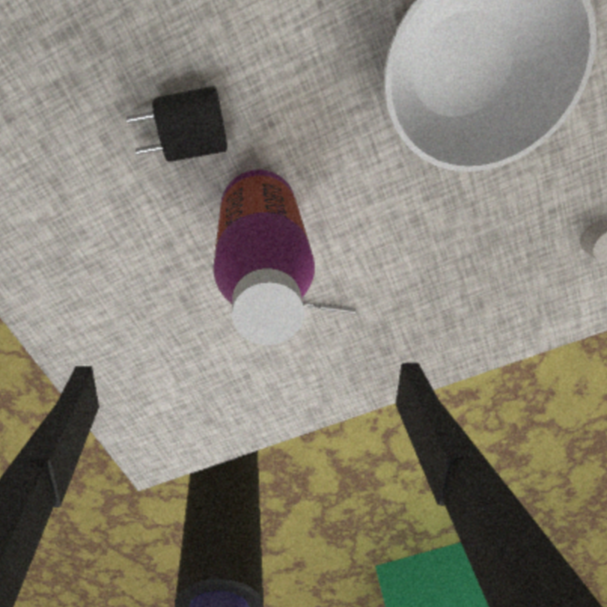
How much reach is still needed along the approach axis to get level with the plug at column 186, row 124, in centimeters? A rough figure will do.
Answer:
Approx. 17 centimeters
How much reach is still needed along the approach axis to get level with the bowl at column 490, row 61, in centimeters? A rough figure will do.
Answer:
Approx. 19 centimeters
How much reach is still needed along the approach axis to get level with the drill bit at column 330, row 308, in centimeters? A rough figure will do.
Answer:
Approx. 20 centimeters
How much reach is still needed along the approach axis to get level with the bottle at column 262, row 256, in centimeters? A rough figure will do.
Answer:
Approx. 8 centimeters
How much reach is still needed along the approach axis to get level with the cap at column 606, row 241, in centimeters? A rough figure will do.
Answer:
Approx. 18 centimeters
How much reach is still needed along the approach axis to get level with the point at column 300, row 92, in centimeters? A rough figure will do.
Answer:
Approx. 20 centimeters
